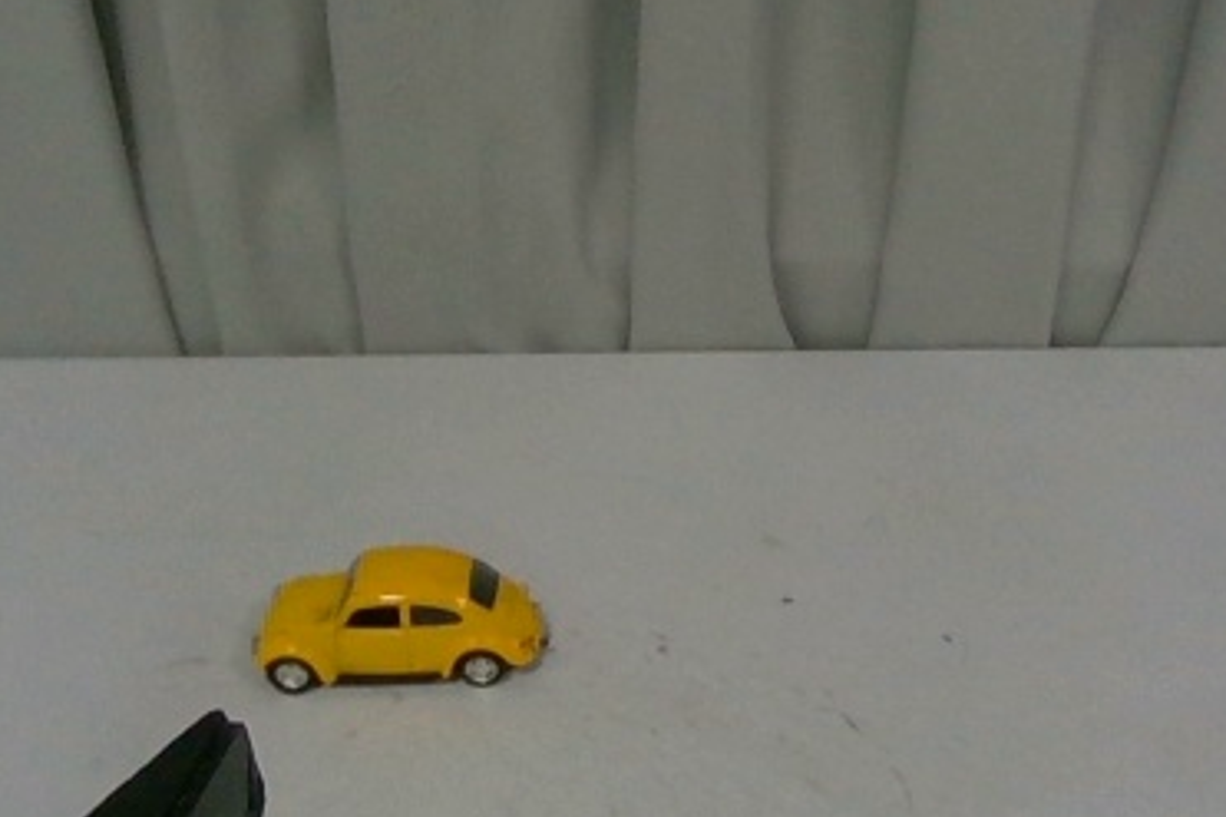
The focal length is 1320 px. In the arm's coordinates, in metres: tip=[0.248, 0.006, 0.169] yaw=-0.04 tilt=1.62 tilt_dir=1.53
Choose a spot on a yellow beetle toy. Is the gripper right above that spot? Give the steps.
Yellow beetle toy: pixel (408, 620)
Going straight down, the gripper lands: below the image
Gap right in the image ≈ -0.088 m
Gap up in the image ≈ 0.302 m
Image right, in the arm's axes = (cos(yaw), sin(yaw)) = (cos(-0.04), sin(-0.04)) = (0.999, -0.040)
Image up, in the arm's axes = (-sin(yaw), cos(yaw)) = (0.040, 0.999)
Move = gap right * image right + gap up * image up = -0.088 * (0.999, -0.040) + 0.302 * (0.040, 0.999) = (-0.076, 0.305) m
Goal = tip + move = (0.248, 0.006) + (-0.076, 0.305) = (0.172, 0.311) m
Distance to move = sqrt((-0.076)^2 + 0.305^2) = 0.314 m
Lined up (within 0.02 m)? 0.314 >= 0.02, so no
